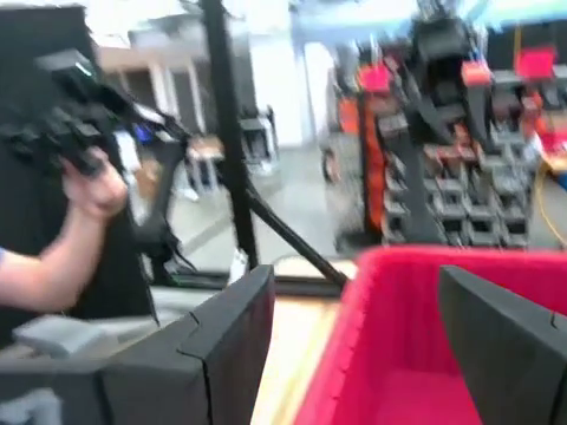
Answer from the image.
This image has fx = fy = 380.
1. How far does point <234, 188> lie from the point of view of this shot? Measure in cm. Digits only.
77.3
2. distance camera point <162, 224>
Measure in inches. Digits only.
34.1
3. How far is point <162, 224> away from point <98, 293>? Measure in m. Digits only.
1.554
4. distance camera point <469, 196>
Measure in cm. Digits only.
208.2
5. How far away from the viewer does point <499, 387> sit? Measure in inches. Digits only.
2.8
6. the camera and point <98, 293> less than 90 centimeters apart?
No.
